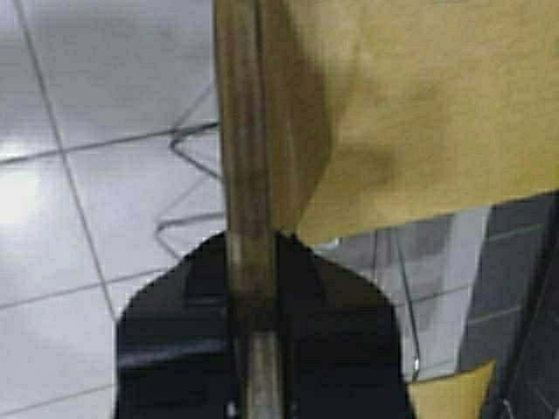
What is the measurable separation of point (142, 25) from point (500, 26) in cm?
48.9

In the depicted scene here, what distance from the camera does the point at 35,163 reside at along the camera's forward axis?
0.858m

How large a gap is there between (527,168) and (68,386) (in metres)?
0.904

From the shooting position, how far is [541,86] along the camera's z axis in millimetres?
572

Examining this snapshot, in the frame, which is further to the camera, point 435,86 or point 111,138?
point 111,138

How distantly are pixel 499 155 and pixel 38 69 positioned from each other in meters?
0.608

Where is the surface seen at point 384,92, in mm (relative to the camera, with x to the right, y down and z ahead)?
(103, -130, 559)

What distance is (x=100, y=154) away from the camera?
88.5cm

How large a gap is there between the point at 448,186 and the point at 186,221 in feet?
1.673

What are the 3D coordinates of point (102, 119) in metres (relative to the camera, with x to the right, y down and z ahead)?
(-0.260, -0.160, 0.858)

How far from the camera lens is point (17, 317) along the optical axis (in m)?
0.984

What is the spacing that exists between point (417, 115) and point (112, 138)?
49.7 centimetres

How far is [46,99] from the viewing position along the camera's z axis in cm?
81.9

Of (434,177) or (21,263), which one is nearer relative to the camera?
(434,177)

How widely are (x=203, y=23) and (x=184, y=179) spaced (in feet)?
0.824

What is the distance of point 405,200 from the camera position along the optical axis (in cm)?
61.8

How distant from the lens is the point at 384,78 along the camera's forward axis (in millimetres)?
549

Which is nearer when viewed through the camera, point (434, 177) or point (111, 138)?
point (434, 177)

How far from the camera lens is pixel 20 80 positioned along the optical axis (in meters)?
0.793

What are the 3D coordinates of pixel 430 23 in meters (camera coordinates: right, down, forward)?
(0.138, -0.185, 0.523)

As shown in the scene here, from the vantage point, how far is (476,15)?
525mm
